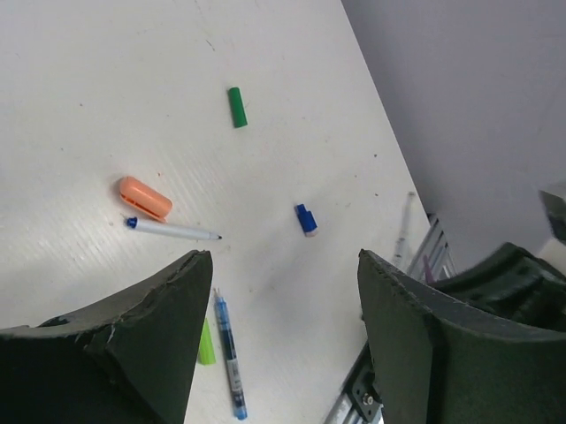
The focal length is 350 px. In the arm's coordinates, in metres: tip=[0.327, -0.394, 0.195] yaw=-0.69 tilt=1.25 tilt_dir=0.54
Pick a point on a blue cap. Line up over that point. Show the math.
Blue cap: at (305, 216)
Going straight down, the gripper lands at: (131, 273)
Error right in the image ≈ 0.186 m
Error up in the image ≈ 0.073 m
Image right, in the arm's axes = (cos(yaw), sin(yaw)) = (cos(-0.69), sin(-0.69)) = (0.771, -0.637)
Image up, in the arm's axes = (-sin(yaw), cos(yaw)) = (0.637, 0.771)
Move = error right × image right + error up × image up = 0.186 × (0.771, -0.637) + 0.073 × (0.637, 0.771) = (0.190, -0.062) m
Goal = tip + move = (0.327, -0.394) + (0.190, -0.062) = (0.517, -0.456) m
Length of the move = √(0.190² + (-0.062)²) = 0.200 m
Already lined up (within 0.02 m)? 0.200 ≥ 0.02, so no
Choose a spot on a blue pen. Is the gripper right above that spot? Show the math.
Blue pen: at (240, 412)
Going straight down, the gripper lands at: (131, 273)
Error right in the image ≈ 0.110 m
Error up in the image ≈ -0.123 m
Image right, in the arm's axes = (cos(yaw), sin(yaw)) = (cos(-0.69), sin(-0.69)) = (0.771, -0.637)
Image up, in the arm's axes = (-sin(yaw), cos(yaw)) = (0.637, 0.771)
Move = error right × image right + error up × image up = 0.110 × (0.771, -0.637) + (-0.123) × (0.637, 0.771) = (0.006, -0.165) m
Goal = tip + move = (0.327, -0.394) + (0.006, -0.165) = (0.333, -0.559) m
Length of the move = √(0.006² + (-0.165)²) = 0.165 m
Lined up (within 0.02 m)? 0.165 ≥ 0.02, so no
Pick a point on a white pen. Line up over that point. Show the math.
White pen: at (146, 225)
Going straight down, the gripper lands at: (131, 273)
Error right in the image ≈ 0.004 m
Error up in the image ≈ 0.037 m
Image right, in the arm's axes = (cos(yaw), sin(yaw)) = (cos(-0.69), sin(-0.69)) = (0.771, -0.637)
Image up, in the arm's axes = (-sin(yaw), cos(yaw)) = (0.637, 0.771)
Move = error right × image right + error up × image up = 0.004 × (0.771, -0.637) + 0.037 × (0.637, 0.771) = (0.027, 0.026) m
Goal = tip + move = (0.327, -0.394) + (0.027, 0.026) = (0.354, -0.368) m
Length of the move = √(0.027² + 0.026²) = 0.037 m
Already lined up (within 0.02 m)? 0.037 ≥ 0.02, so no
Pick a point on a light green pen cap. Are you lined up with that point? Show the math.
Light green pen cap: at (207, 358)
Going straight down, the gripper lands at: (131, 273)
Error right in the image ≈ 0.068 m
Error up in the image ≈ -0.070 m
Image right, in the arm's axes = (cos(yaw), sin(yaw)) = (cos(-0.69), sin(-0.69)) = (0.771, -0.637)
Image up, in the arm's axes = (-sin(yaw), cos(yaw)) = (0.637, 0.771)
Move = error right × image right + error up × image up = 0.068 × (0.771, -0.637) + (-0.070) × (0.637, 0.771) = (0.008, -0.097) m
Goal = tip + move = (0.327, -0.394) + (0.008, -0.097) = (0.335, -0.491) m
Length of the move = √(0.008² + (-0.097)²) = 0.097 m
Lined up (within 0.02 m)? 0.097 ≥ 0.02, so no
